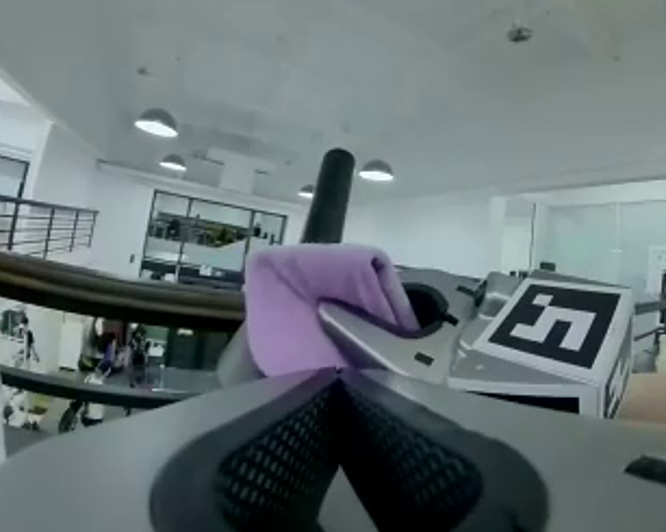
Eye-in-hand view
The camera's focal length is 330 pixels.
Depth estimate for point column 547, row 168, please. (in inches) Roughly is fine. 123 inches from the camera.
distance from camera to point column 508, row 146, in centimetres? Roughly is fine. Maybe 354 centimetres.
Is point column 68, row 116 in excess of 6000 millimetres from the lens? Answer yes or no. no
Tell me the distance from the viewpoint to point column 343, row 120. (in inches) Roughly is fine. Estimated at 191 inches.
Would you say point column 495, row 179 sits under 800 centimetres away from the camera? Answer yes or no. yes
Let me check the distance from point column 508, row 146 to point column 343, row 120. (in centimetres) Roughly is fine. About 258 centimetres apart.
